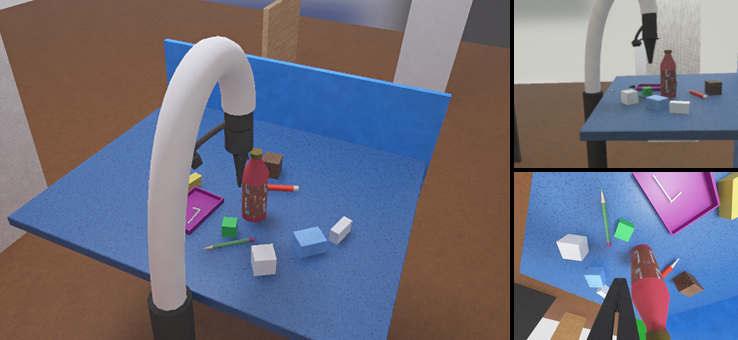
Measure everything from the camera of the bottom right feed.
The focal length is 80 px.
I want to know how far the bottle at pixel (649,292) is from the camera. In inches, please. Roughly 4.9 in
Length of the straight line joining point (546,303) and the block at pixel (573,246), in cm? Roughly 257.6 cm
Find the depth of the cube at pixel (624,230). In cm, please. Roughly 17.9 cm
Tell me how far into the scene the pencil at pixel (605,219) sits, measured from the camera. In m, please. Roughly 0.191 m
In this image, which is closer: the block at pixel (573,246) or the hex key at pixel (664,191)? The hex key
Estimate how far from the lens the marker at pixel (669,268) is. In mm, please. Roughly 266 mm
